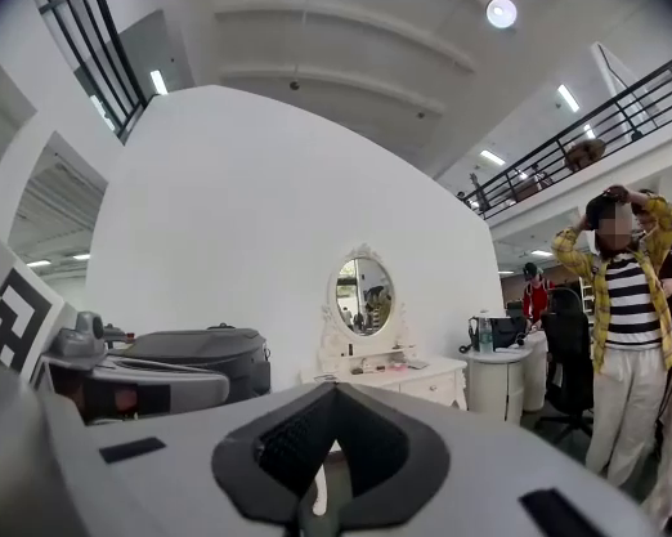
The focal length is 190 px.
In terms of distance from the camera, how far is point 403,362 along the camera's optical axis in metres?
1.096

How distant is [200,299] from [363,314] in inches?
42.56

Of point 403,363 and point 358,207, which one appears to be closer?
point 403,363

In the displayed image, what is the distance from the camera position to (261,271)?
118.8 centimetres

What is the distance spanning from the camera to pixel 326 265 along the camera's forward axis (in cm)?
131.8

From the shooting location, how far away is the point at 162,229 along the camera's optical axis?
1055mm

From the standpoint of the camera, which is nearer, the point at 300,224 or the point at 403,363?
the point at 403,363

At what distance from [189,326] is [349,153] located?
182.3 cm

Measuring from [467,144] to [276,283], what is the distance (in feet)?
18.024

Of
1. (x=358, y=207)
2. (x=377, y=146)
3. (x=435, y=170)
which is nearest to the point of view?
(x=358, y=207)

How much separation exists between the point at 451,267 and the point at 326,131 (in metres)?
1.696

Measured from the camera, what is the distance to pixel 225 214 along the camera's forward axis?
1204 mm

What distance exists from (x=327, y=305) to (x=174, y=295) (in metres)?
0.981

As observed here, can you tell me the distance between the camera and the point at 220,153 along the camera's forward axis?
129.6cm

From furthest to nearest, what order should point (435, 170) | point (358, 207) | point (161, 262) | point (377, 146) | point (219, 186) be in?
point (435, 170)
point (377, 146)
point (358, 207)
point (219, 186)
point (161, 262)

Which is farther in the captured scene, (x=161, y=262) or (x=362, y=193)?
(x=362, y=193)

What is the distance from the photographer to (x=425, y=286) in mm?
1513

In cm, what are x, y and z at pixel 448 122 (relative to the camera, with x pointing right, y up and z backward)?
(270.8, 360.6, -387.3)

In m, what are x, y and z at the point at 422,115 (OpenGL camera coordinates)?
(2.027, 3.669, -3.855)

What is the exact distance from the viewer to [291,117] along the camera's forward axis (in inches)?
62.84

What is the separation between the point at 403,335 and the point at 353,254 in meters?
0.699

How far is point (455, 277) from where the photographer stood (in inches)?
64.66

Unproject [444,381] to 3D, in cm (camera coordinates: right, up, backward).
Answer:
(62.1, -62.9, -91.4)
